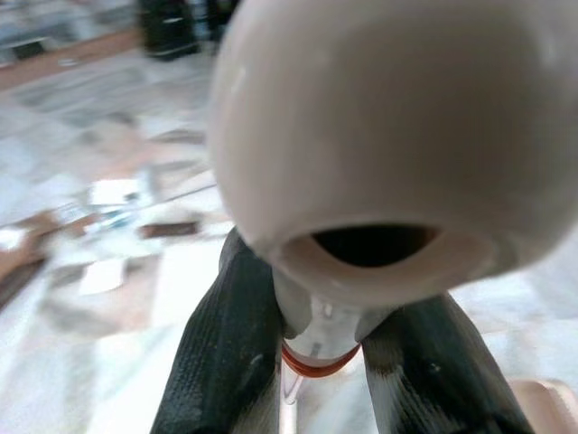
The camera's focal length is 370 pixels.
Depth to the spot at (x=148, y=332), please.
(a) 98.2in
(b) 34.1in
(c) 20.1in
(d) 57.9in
b
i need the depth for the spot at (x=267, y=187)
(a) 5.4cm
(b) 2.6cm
a
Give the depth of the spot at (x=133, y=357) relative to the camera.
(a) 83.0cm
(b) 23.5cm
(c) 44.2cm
a
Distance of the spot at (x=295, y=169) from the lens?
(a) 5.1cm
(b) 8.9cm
a
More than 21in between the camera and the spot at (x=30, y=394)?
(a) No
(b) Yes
b
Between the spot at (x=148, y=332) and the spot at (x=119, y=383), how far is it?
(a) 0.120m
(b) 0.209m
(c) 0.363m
a
